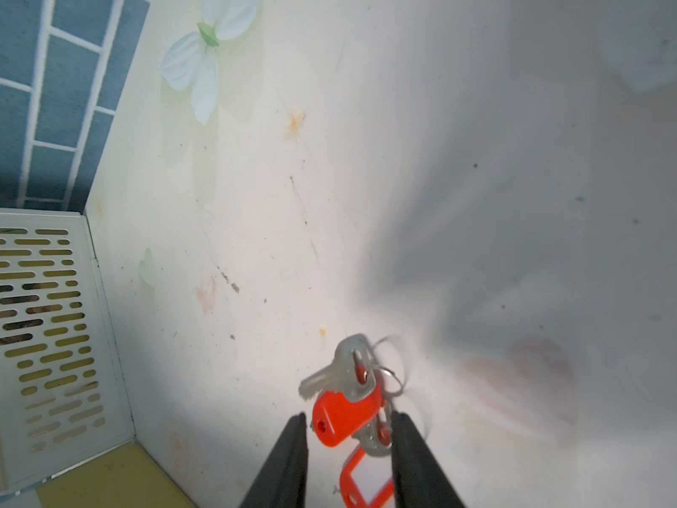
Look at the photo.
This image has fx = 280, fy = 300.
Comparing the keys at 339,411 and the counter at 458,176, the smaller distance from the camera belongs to the counter.
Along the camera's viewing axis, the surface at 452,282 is 10.9 cm out.
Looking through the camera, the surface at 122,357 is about 32.3 cm away.
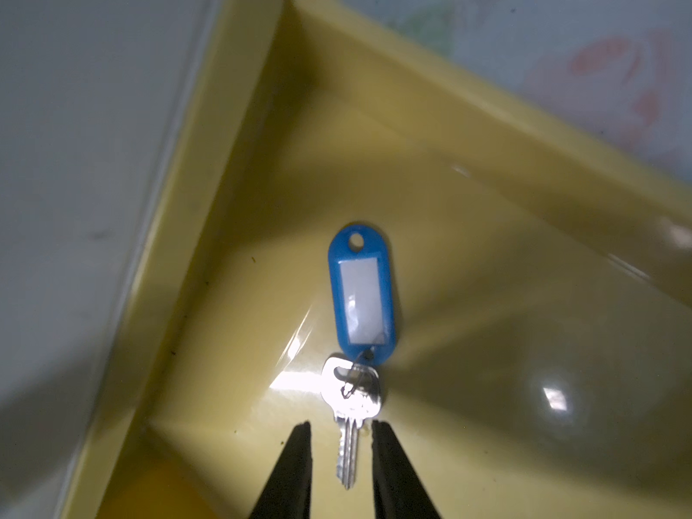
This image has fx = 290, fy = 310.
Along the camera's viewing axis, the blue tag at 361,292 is 10.6 cm out.
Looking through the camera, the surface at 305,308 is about 12.0 cm away.
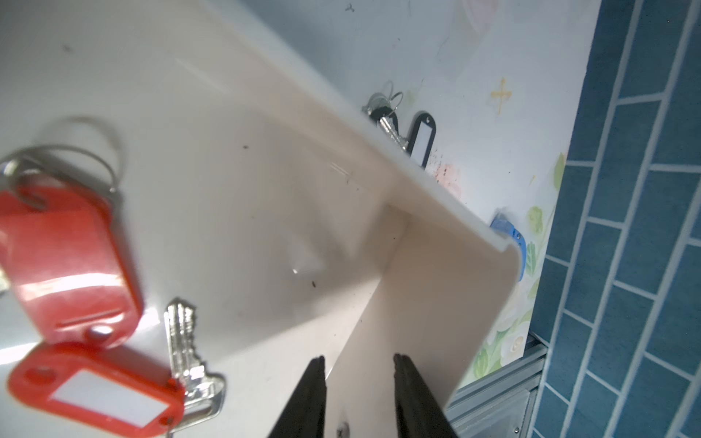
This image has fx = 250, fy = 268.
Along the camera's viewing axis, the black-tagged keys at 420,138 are 19.2 cm out.
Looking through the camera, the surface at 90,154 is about 10.0 cm away.
